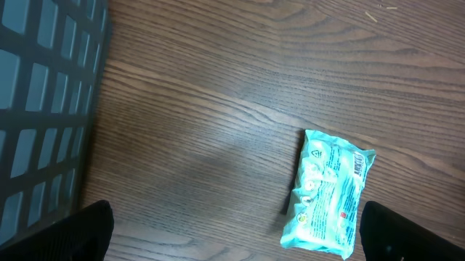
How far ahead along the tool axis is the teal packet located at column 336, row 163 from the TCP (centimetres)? Around 13.9 centimetres forward.
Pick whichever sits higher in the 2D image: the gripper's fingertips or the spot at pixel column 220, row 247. In the 2D image, the gripper's fingertips appear higher than the spot at pixel column 220, row 247.
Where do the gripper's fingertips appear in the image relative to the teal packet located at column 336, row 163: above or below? The gripper's fingertips appear below the teal packet located at column 336, row 163 in the image.
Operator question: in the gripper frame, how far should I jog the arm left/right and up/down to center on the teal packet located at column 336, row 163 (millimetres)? Move 110 millimetres right and 68 millimetres down.
